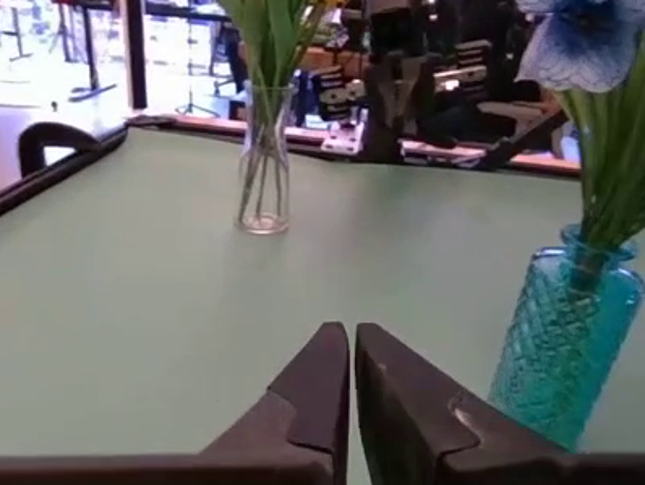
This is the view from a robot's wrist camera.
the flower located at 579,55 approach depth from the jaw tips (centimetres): 10.3
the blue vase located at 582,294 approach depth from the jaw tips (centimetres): 12.7
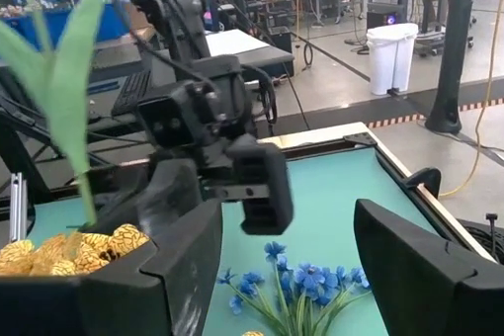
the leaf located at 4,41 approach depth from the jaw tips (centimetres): 7.2
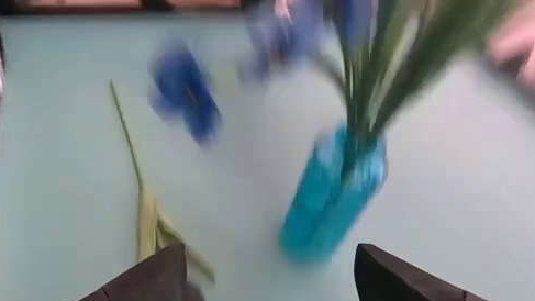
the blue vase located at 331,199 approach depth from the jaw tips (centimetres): 14.4
